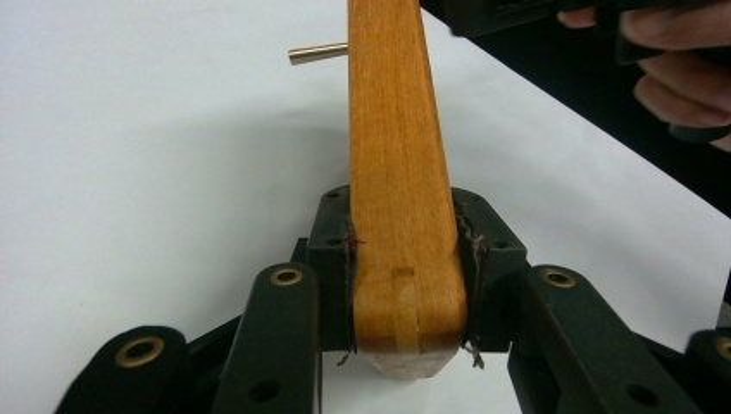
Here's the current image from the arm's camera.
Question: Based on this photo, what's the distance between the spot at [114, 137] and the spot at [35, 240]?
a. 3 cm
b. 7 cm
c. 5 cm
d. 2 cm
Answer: b

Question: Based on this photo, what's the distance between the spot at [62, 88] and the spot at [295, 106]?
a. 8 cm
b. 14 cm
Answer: b

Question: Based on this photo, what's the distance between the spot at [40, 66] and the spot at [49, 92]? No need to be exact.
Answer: 3 cm

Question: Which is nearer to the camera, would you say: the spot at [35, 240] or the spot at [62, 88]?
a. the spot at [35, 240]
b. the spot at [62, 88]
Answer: a

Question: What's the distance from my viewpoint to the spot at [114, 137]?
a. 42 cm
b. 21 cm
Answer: b

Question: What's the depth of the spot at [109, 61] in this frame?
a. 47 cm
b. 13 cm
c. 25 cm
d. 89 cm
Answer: c

